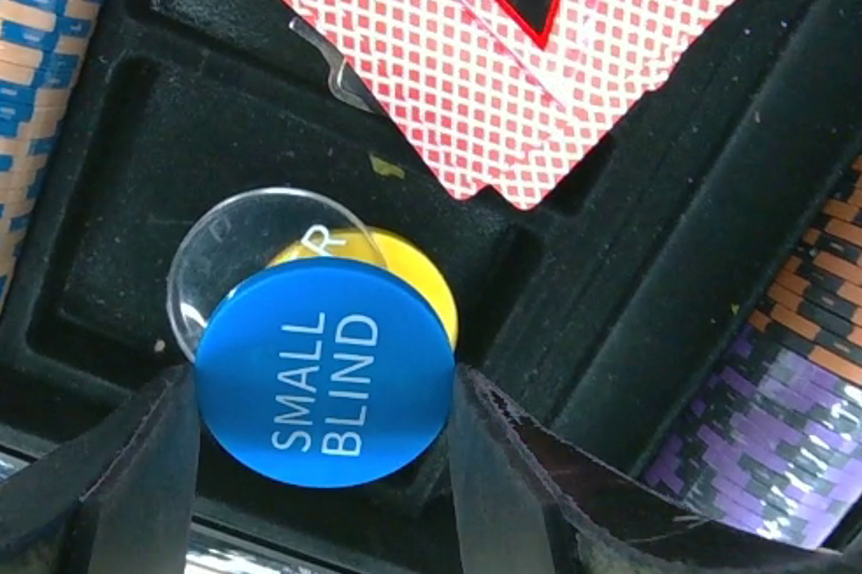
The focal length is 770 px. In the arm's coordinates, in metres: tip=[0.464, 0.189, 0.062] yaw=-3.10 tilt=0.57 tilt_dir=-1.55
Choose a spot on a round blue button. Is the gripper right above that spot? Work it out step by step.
Round blue button: pixel (325, 364)
Where the gripper would land: (322, 426)
Gap right in the picture ≈ 0.001 m
Gap up in the picture ≈ 0.014 m
Picture right, in the arm's axes = (cos(yaw), sin(yaw)) = (cos(-3.10), sin(-3.10)) = (-0.999, -0.042)
Picture up, in the arm's axes = (-sin(yaw), cos(yaw)) = (0.042, -0.999)
Move = gap right × picture right + gap up × picture up = 0.001 × (-0.999, -0.042) + 0.014 × (0.042, -0.999) = (0.000, -0.014) m
Goal = tip + move = (0.464, 0.189) + (0.000, -0.014) = (0.464, 0.175) m
Length of the move = √(0.000² + (-0.014)²) = 0.014 m
Lined up (within 0.02 m)? 0.014 < 0.02, so yes
